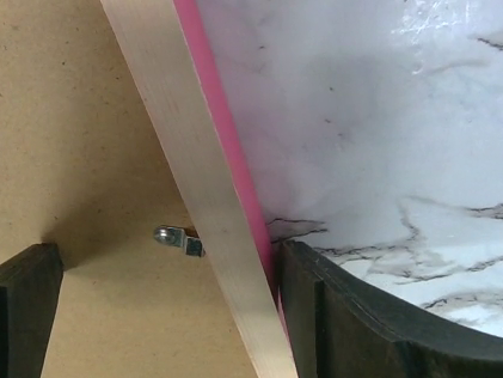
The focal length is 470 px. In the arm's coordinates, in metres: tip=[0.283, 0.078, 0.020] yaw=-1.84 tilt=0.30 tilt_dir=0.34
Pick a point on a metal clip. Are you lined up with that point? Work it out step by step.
Metal clip: at (182, 237)
Going straight down, the gripper lands at: (169, 250)
Error right in the image ~ 0.003 m
Error up in the image ~ 0.006 m
Image right, in the arm's axes = (cos(yaw), sin(yaw)) = (cos(-1.84), sin(-1.84)) = (-0.266, -0.964)
Image up, in the arm's axes = (-sin(yaw), cos(yaw)) = (0.964, -0.266)
Move = error right * image right + error up * image up = 0.003 * (-0.266, -0.964) + 0.006 * (0.964, -0.266) = (0.005, -0.004) m
New position = tip + move = (0.283, 0.078) + (0.005, -0.004) = (0.288, 0.074) m
Distance to move = sqrt(0.005**2 + (-0.004)**2) = 0.006 m
Lined up (within 0.02 m)? 0.006 < 0.02, so yes
